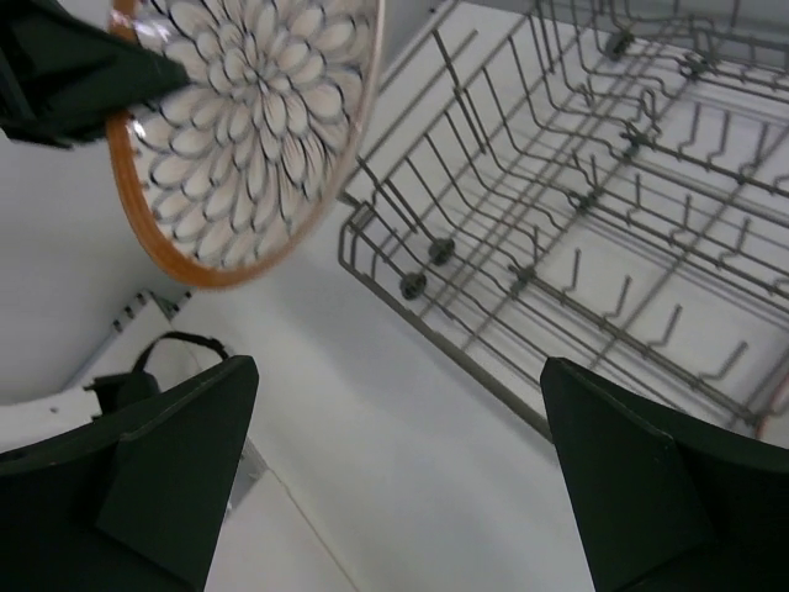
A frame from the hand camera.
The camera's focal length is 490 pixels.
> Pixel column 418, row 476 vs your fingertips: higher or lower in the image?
lower
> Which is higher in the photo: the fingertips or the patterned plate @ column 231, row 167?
the patterned plate @ column 231, row 167
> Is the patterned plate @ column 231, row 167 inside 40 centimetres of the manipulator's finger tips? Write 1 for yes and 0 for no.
1
